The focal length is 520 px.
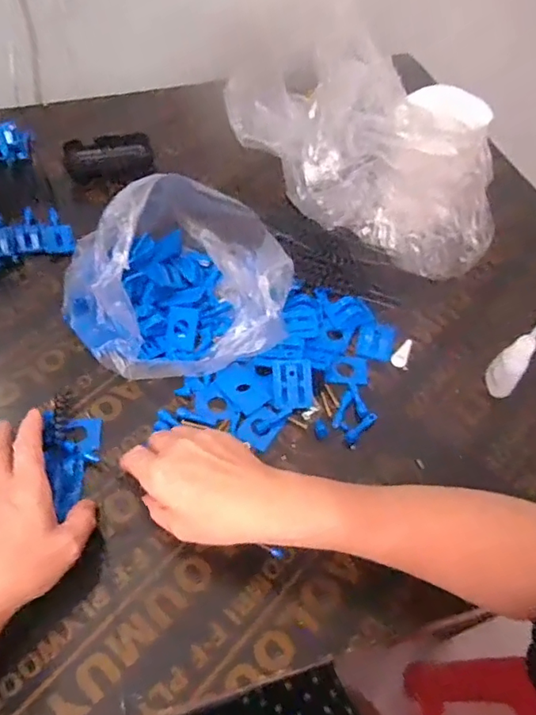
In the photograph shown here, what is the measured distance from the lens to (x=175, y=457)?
0.36m

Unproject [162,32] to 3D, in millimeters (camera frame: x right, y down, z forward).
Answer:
(-150, -448, 798)

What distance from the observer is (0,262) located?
1.910 feet

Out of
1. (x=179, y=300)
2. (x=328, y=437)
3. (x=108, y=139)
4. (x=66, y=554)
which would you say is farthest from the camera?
(x=108, y=139)

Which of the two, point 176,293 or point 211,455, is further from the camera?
point 176,293

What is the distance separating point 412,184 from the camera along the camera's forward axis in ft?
1.87

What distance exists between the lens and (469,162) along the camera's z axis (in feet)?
1.78

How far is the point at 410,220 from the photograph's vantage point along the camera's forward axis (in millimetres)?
595

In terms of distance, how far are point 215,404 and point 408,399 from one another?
0.18 metres

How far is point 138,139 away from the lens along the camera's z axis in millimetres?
721

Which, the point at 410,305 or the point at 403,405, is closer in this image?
the point at 403,405

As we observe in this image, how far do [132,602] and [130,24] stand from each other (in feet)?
2.54

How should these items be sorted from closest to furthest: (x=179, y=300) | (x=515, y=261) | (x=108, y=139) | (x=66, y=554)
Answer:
(x=66, y=554)
(x=179, y=300)
(x=515, y=261)
(x=108, y=139)

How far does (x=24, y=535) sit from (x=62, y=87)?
2.360ft

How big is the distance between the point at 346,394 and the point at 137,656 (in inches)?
11.16

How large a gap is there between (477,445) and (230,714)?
37.6 cm

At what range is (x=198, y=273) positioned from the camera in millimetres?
564

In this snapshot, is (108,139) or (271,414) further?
(108,139)

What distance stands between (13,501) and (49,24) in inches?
27.57

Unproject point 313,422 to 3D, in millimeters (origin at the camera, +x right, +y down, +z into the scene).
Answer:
(41, 61, 479)

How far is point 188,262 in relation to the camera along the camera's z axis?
0.57m

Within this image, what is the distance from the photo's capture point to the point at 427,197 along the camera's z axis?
57.2 cm

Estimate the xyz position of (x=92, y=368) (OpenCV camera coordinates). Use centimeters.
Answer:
(-17.3, 1.3, 50.8)
